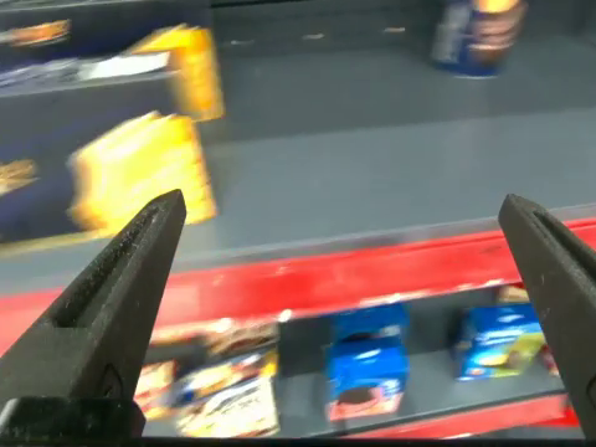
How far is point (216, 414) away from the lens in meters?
0.46

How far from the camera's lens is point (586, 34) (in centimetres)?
46.9

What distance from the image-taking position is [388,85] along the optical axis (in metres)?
0.39

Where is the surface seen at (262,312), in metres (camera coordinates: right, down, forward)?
(-0.022, 0.056, 0.257)

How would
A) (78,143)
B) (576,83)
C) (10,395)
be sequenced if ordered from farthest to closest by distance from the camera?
(576,83) > (78,143) > (10,395)

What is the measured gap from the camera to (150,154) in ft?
0.76

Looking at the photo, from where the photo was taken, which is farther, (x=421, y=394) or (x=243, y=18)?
(x=421, y=394)

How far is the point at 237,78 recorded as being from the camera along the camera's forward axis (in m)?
0.41

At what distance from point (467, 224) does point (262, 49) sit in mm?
302

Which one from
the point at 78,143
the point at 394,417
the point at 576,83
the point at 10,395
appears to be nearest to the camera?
the point at 10,395

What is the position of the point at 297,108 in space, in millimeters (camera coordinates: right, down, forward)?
(0, -104, 369)

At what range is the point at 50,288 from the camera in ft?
0.79

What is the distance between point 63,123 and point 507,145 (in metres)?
0.31

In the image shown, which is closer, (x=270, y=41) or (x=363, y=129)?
(x=363, y=129)

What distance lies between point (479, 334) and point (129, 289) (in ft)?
1.69

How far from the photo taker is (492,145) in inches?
12.79

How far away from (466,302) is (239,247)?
523 mm

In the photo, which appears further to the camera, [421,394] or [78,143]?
[421,394]

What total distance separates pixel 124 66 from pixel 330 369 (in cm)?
40.4

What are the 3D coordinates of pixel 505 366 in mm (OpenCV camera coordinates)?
(297, 205, 564)

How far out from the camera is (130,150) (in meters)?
0.23

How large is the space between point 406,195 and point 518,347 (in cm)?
37.6

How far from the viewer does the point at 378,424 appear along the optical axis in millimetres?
552
